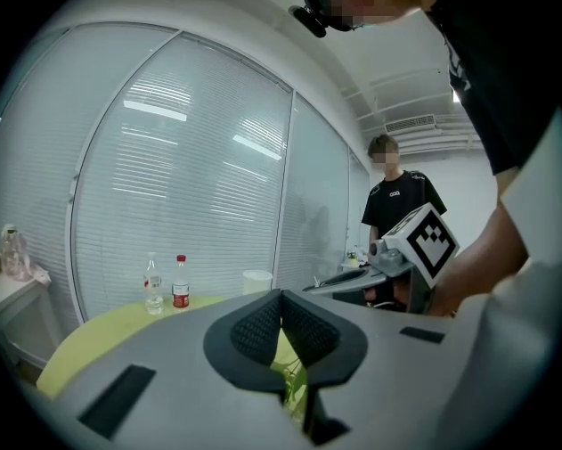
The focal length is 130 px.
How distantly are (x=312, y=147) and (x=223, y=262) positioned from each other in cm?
117.2

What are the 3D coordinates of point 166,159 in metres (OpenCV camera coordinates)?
(-0.521, -0.300, 0.464)

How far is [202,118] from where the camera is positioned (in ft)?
1.761

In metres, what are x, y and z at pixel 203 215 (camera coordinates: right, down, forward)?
(-0.377, -0.047, 0.598)

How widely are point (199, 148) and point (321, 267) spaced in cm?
131.8

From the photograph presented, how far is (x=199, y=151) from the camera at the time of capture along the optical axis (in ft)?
1.835

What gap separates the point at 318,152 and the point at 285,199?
664 mm

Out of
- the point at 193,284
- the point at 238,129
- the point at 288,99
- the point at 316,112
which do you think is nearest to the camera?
the point at 193,284

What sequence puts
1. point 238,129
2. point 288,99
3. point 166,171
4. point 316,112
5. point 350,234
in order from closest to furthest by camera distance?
point 166,171 < point 238,129 < point 288,99 < point 316,112 < point 350,234

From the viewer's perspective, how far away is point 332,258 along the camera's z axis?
1.377m

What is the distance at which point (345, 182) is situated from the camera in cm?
153.6

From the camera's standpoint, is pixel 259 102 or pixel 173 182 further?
pixel 259 102

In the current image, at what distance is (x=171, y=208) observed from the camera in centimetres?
50.1

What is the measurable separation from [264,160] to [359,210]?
1725 mm

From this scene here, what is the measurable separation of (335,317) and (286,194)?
899 mm

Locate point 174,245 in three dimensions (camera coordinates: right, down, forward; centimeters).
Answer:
(-48.7, 9.5, 51.3)

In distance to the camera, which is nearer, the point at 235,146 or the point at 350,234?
the point at 235,146

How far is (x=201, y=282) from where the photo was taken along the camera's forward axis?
1.947 ft

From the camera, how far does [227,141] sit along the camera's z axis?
25.36 inches

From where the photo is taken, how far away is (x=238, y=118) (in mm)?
666

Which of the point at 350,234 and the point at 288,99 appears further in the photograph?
the point at 350,234

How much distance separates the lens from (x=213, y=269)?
2.083 feet

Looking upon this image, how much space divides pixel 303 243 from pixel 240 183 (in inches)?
25.87
